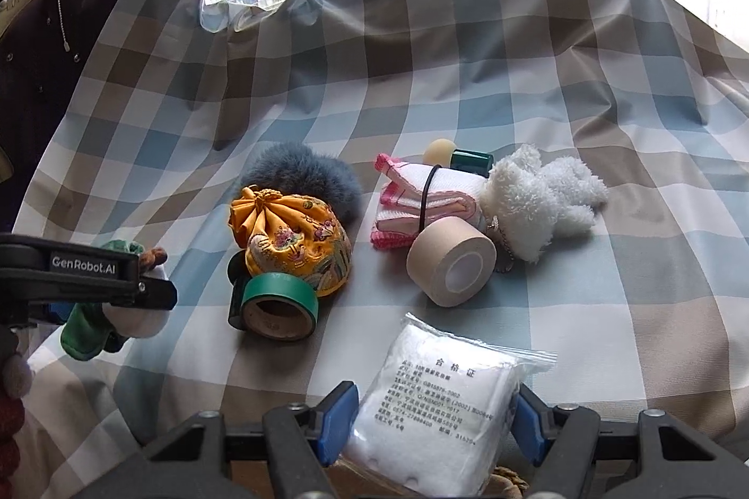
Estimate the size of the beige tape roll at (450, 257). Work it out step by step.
True span ≈ 4.5 cm
Opposite edges: (424, 291), (477, 230)
Span in the image = √((477 − 424)² + (291 − 230)²) = 81 px
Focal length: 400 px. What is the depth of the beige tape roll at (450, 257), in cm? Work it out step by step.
Distance from the camera = focal length × true span / span in the image = 400 × 4.5 / 81 = 22.2 cm
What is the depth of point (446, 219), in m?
0.226
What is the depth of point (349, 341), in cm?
23.5
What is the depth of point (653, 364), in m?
0.193
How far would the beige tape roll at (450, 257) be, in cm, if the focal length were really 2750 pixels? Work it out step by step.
Distance from the camera = focal length × true span / span in the image = 2750 × 4.5 / 81 = 152.8 cm
